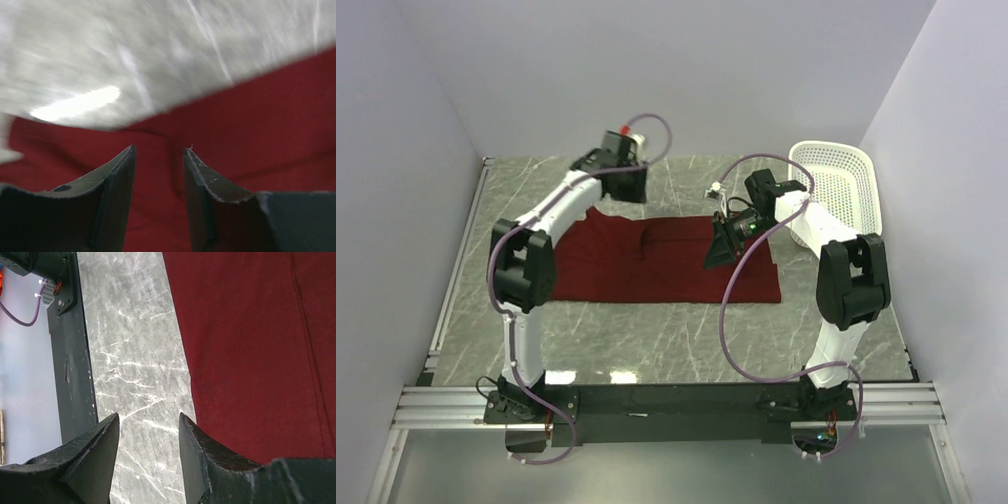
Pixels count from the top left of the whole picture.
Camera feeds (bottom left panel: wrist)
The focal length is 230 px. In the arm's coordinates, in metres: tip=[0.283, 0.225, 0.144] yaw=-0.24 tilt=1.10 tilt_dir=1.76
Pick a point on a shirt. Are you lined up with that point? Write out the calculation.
Shirt: pixel (257, 340)
Spot straight below the gripper: (227, 415)
Offset right in the image ≈ 0.033 m
Offset up in the image ≈ 0.076 m
Image right, in the arm's axes = (cos(yaw), sin(yaw)) = (cos(-0.24), sin(-0.24)) = (0.971, -0.238)
Image up, in the arm's axes = (-sin(yaw), cos(yaw)) = (0.238, 0.971)
Move = offset right * image right + offset up * image up = 0.033 * (0.971, -0.238) + 0.076 * (0.238, 0.971) = (0.050, 0.066) m
Target = tip + move = (0.283, 0.225) + (0.050, 0.066) = (0.333, 0.291) m
Distance to move = sqrt(0.050^2 + 0.066^2) = 0.083 m
Lined up (within 0.02 m)? 0.083 >= 0.02, so no
